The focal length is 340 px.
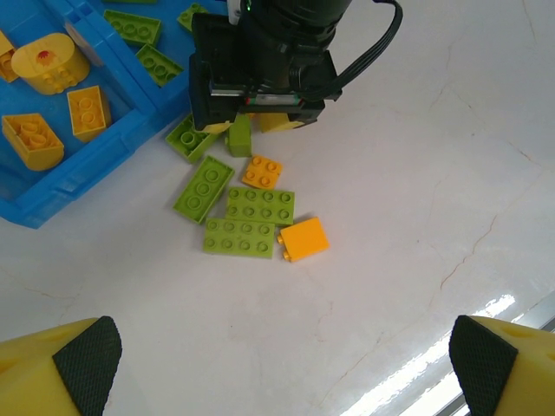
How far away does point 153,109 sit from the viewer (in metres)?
0.30

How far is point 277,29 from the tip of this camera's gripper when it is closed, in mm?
167

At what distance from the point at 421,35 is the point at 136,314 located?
16.86 inches

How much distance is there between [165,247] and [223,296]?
0.07m

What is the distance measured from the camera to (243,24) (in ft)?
0.67

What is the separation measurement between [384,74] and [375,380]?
1.031 ft

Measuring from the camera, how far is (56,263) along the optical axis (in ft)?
1.05

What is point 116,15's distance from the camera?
0.37 meters

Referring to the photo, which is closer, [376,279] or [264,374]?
[264,374]

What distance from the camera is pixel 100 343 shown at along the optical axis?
85 millimetres

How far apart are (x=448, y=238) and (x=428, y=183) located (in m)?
0.06

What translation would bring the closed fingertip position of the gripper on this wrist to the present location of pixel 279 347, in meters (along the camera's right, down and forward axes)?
(0.000, 0.092, 0.213)

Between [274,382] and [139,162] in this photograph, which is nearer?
[274,382]

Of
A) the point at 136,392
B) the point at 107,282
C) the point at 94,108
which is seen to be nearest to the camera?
the point at 136,392

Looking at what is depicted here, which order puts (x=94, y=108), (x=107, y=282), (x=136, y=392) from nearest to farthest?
1. (x=136, y=392)
2. (x=107, y=282)
3. (x=94, y=108)

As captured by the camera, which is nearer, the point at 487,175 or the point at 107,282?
the point at 107,282

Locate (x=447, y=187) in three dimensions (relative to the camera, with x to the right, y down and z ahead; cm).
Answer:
(17.3, -2.0, 34.7)

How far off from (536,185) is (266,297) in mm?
299

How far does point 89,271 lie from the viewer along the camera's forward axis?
32.0 centimetres

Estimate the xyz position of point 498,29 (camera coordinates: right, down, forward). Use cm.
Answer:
(25.9, -20.9, 39.6)

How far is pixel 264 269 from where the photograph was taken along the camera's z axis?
32.3 centimetres

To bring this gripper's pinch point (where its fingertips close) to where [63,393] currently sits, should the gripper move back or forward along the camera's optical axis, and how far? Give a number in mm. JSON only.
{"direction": "back", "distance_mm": 22}

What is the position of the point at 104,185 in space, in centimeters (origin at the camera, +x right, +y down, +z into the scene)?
(-17.5, -2.2, 34.1)

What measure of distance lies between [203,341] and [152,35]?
32.6 cm

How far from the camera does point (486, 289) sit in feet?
1.06

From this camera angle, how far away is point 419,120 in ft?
1.20

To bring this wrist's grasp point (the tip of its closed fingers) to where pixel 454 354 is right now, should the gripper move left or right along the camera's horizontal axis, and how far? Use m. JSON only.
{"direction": "right", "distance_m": 0.046}
